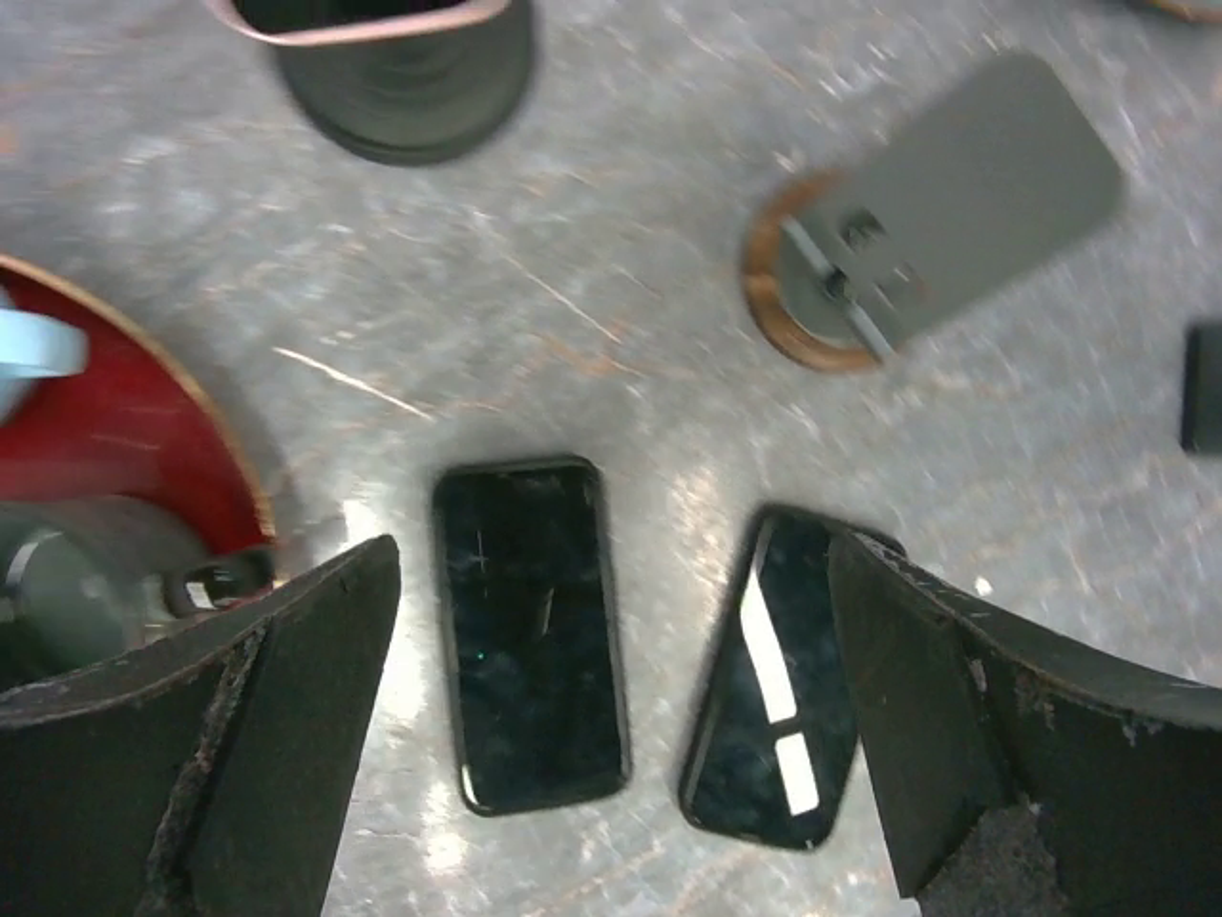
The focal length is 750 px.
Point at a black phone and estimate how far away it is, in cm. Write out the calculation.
Pixel: (531, 648)
Edges: (513, 465), (548, 807)
Apparent size = sqrt((548 - 513)^2 + (807 - 465)^2) = 344 px
Actual size: about 14.8 cm
Distance from the camera = focal length * actual size / apparent size = 750 * 14.8 / 344 = 32.3 cm
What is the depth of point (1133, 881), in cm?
6.5
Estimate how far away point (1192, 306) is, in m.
0.382
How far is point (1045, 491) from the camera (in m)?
0.370
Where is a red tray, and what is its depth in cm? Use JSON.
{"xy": [128, 428], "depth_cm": 29.8}
